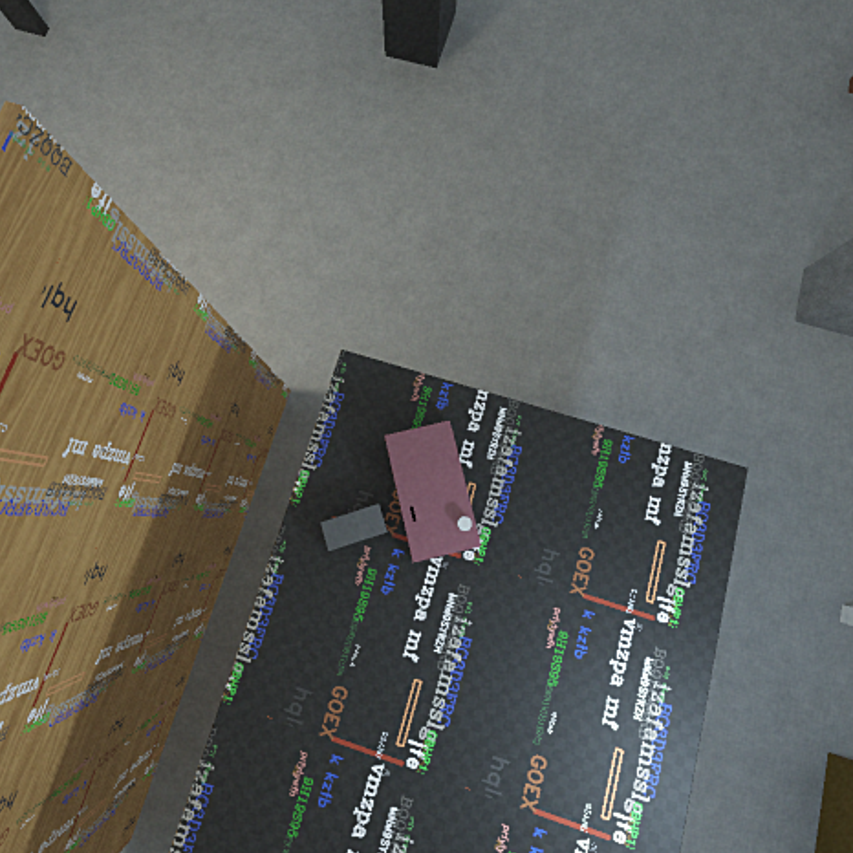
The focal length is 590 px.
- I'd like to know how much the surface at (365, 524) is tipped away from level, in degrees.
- 0°.
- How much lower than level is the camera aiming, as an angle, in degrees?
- 81°.
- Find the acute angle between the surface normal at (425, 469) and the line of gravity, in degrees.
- 0°.
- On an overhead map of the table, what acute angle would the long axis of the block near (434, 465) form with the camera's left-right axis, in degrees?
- 77°.
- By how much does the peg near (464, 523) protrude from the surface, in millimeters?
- 14 mm.
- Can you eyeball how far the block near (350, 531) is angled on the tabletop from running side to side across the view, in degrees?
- 18°.
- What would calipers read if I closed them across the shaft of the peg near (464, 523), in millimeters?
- 23 mm.
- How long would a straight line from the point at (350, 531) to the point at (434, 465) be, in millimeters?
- 184 mm.
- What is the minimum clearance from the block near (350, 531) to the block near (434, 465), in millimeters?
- 32 mm.
